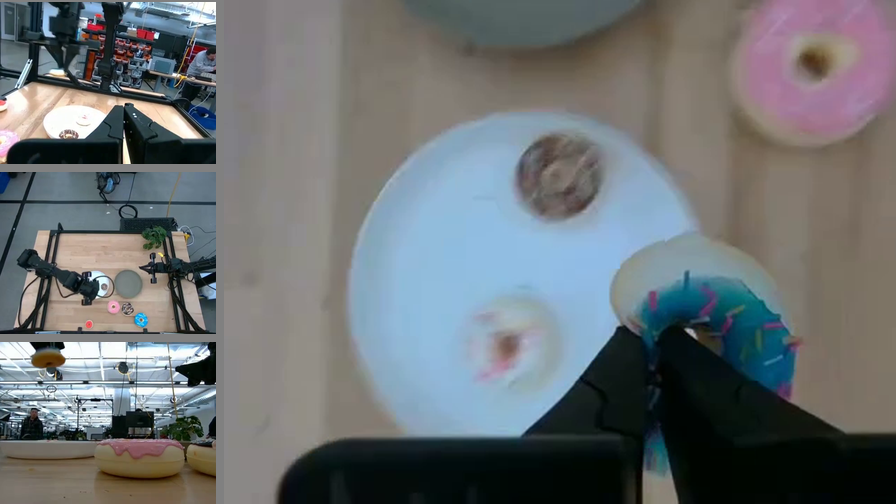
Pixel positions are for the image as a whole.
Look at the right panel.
- which of the pink donut near [815, 64] and the tiny blue donut near [717, 321] does the camera see from farther away
Reply in plain English.
- Given the pink donut near [815, 64] and the tiny blue donut near [717, 321], the farther one from the lens is the pink donut.
- which of the round white plate near [432, 238] and the spot at [708, 401] does the camera see from farther away
Reply in plain English.
- Given the round white plate near [432, 238] and the spot at [708, 401], the farther one from the lens is the round white plate near [432, 238].
- From where this photo was taken, how far away is the tiny brown donut near [558, 174]? Reply in plain English.
- From the viewpoint of this photo, the tiny brown donut near [558, 174] is 256 mm away.
- Find the real distance, not the image one, between the tiny white donut near [503, 340] and the pink donut near [815, 64]. Reply in plain English.
- The tiny white donut near [503, 340] and the pink donut near [815, 64] are 230 mm apart.
- how far between the tiny blue donut near [717, 321] and the round white plate near [432, 238]
Reply in plain English.
- distance from the tiny blue donut near [717, 321] to the round white plate near [432, 238] is roughly 202 mm
- Tell me the distance between the spot at [708, 401] and the tiny brown donut near [558, 174]. Reply in plain English.
- A string stretched from the spot at [708, 401] to the tiny brown donut near [558, 174] would measure 202 mm.
- Say the depth of the tiny white donut near [503, 340]. Reply in plain English.
- The tiny white donut near [503, 340] appears at a camera distance of 261 mm.
